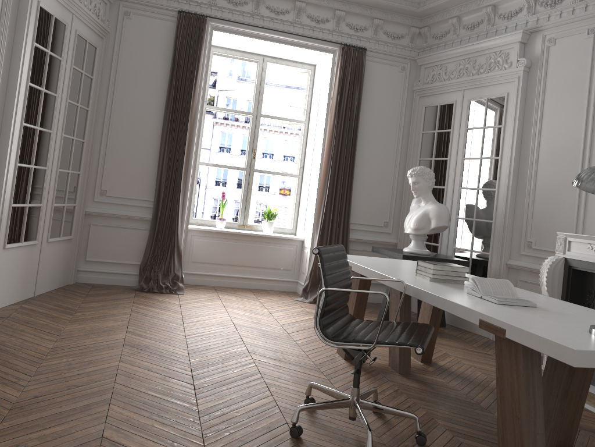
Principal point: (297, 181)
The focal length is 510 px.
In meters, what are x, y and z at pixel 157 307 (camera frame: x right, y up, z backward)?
(-1.32, -1.18, -4.83)

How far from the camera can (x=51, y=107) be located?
4604 mm

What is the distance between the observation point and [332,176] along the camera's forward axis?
6201 mm

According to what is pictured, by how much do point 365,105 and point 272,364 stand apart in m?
3.80

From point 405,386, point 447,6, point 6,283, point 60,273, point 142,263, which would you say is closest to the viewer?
point 405,386

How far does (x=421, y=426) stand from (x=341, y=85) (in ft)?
14.4

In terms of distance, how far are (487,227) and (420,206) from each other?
72 cm

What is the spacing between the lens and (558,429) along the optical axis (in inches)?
88.6

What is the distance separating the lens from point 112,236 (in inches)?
223

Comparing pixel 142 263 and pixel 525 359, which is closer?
pixel 525 359

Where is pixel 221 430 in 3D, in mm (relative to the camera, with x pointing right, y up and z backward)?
(-368, -1196, -2475)

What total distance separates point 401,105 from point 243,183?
90.2 inches

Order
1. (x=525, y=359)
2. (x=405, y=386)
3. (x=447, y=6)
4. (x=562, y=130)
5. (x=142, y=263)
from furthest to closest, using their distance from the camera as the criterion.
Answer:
(x=447, y=6)
(x=142, y=263)
(x=562, y=130)
(x=405, y=386)
(x=525, y=359)

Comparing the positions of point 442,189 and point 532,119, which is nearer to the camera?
point 532,119

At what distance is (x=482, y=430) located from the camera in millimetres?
2843

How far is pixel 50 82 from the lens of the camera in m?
4.54

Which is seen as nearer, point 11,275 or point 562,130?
point 11,275

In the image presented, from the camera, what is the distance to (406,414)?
8.50ft

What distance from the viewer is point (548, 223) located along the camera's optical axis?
4843 millimetres

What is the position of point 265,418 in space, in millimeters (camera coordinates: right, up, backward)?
(-168, -1228, -2672)

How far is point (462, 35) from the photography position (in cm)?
599

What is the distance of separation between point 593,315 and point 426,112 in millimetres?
4104

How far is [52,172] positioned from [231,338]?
7.49ft
